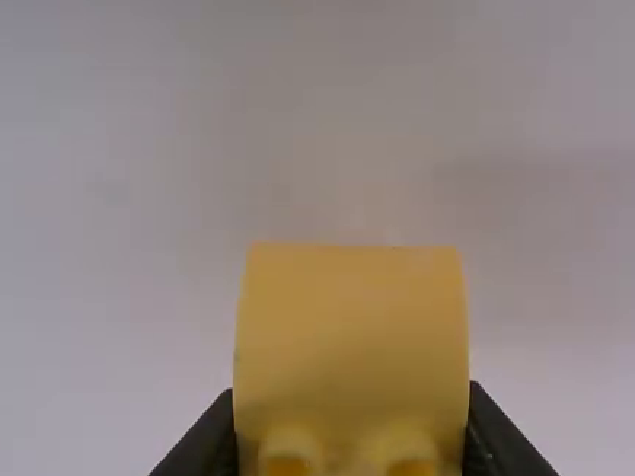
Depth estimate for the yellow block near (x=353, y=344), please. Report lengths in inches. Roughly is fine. 3 inches.
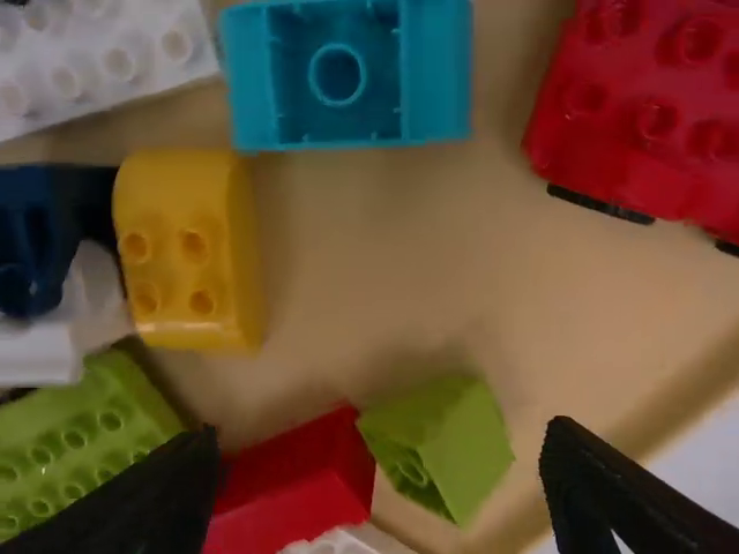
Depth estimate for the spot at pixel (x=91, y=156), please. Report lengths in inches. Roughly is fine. 5 inches.
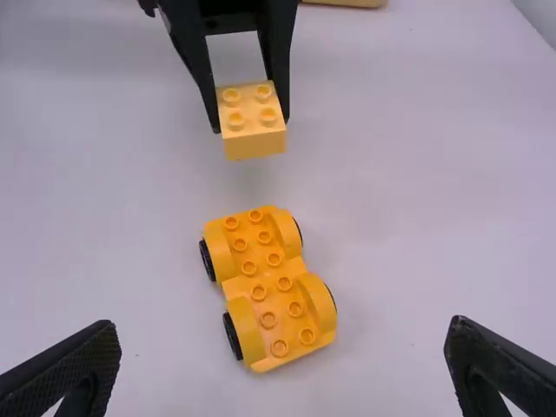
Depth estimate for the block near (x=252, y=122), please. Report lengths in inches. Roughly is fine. 7 inches.
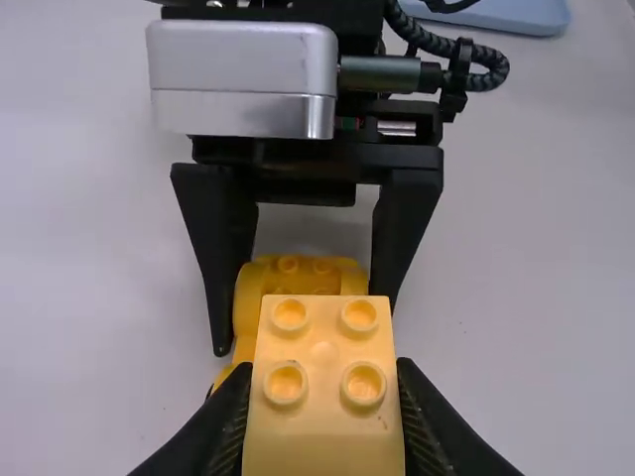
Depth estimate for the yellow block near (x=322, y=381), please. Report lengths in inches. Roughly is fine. 3 inches.
